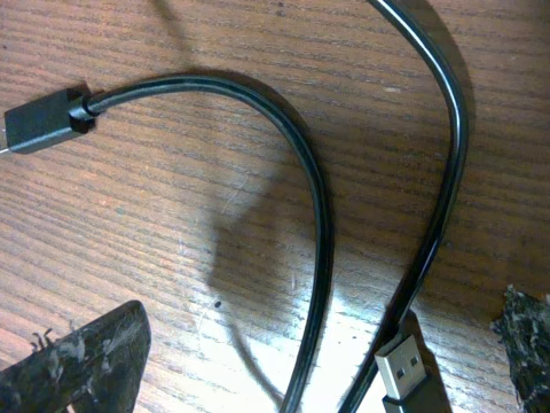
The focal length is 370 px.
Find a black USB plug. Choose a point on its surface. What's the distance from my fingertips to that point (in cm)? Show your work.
Where the fingertips would meet: pixel (319, 341), depth ≈ 9.5 cm
Black USB plug: pixel (54, 118), depth ≈ 11.5 cm
Ahead = object depth - fingertip depth = 11.5 - 9.5 = 2.0 cm
Right of the fingertips ≈ -8.3 cm
Down from the fingertips ≈ -6.2 cm
Distance = √(ahead² + right² + down²) = √(2.0² + (-8.3)² + (-6.2)²) = 10.6 cm
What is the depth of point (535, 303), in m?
0.084
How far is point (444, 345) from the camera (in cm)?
10.1
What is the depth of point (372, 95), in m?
0.097
